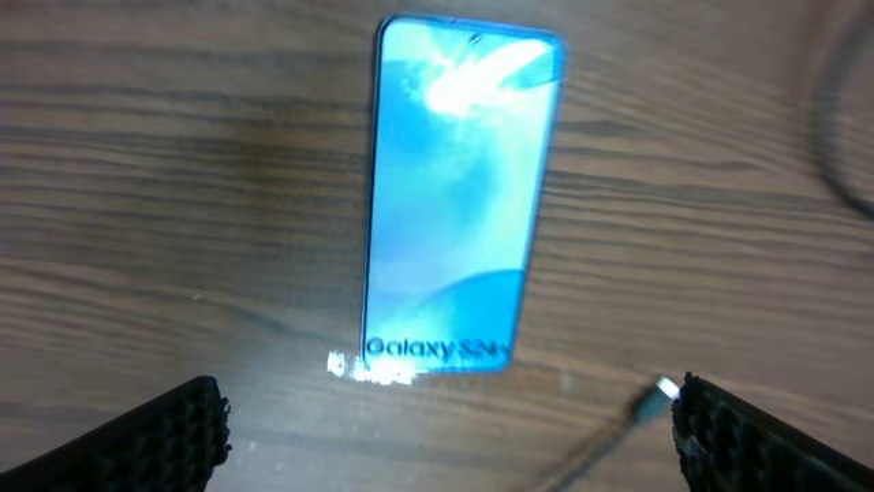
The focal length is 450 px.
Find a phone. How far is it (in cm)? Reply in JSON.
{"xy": [469, 73], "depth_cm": 17.5}
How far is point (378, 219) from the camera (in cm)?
19.0
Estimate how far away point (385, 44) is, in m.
0.168
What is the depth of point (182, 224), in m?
0.188
